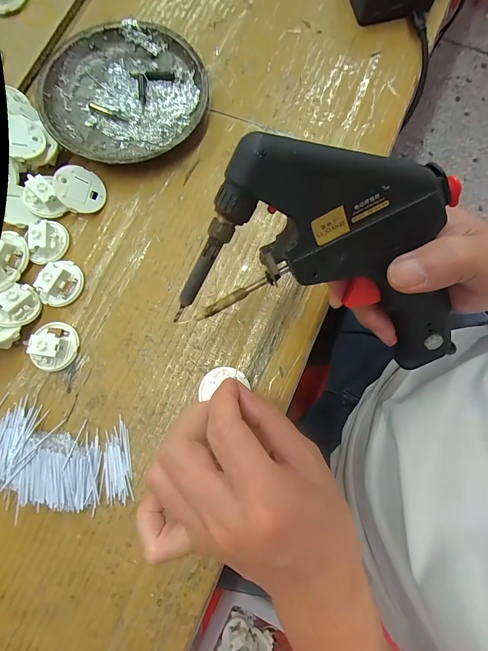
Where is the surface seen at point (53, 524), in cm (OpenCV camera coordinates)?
(-13.8, 14.4, 22.1)

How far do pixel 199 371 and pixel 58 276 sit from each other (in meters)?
0.14

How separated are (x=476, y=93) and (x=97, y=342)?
169.3 cm

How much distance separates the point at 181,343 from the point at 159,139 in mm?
189

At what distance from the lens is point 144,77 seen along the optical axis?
28.6 centimetres

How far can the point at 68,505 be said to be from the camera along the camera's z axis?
0.21 meters

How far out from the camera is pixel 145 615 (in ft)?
0.68

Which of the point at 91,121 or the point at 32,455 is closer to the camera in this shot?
the point at 32,455

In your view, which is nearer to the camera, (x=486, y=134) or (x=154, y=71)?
(x=154, y=71)

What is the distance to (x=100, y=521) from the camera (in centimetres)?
22.0

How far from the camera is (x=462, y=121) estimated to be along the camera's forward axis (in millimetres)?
1170

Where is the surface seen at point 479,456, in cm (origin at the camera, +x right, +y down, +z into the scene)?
(18.1, 10.1, 23.3)

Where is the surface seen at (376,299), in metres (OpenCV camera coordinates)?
(0.082, -0.016, 0.187)

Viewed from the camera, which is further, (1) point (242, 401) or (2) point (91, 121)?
(2) point (91, 121)

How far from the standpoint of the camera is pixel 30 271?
0.26 m

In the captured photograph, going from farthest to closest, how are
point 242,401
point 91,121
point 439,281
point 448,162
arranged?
point 448,162
point 91,121
point 242,401
point 439,281

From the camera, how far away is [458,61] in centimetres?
123.2

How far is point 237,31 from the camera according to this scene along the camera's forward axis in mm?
298

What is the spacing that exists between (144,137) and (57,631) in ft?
1.27

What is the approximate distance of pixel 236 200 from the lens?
0.14 metres

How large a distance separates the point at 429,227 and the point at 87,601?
0.32m

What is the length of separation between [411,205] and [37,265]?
0.928 ft

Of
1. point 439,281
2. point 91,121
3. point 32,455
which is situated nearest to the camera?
point 439,281
